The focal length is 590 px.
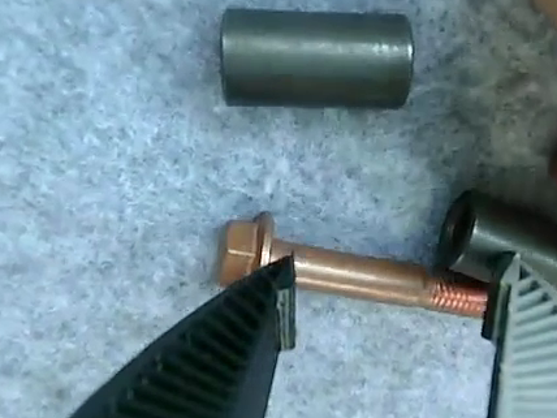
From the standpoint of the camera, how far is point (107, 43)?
0.114 metres

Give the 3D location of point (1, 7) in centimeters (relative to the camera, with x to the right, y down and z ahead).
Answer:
(-5.0, -3.7, 11.1)

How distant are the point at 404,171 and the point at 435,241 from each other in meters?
0.019

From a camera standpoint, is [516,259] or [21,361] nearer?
[516,259]

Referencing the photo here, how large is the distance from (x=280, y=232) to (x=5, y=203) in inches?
2.22

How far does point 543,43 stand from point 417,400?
89 mm

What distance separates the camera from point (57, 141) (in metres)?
0.121

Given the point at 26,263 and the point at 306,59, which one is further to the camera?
the point at 26,263

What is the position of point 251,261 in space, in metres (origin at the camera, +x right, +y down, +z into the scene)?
(-0.006, 0.011, 0.125)

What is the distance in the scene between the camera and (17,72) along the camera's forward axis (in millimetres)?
115

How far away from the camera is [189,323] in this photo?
0.105 meters

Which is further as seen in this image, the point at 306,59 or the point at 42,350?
the point at 42,350

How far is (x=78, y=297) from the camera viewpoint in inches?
5.27

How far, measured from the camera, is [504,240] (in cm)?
11.7

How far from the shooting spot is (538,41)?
113 mm

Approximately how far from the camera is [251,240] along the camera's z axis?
0.124 meters

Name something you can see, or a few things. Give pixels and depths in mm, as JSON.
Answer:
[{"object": "free sleeve", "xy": [314, 60], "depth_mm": 101}]

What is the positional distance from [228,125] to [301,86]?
0.90 inches
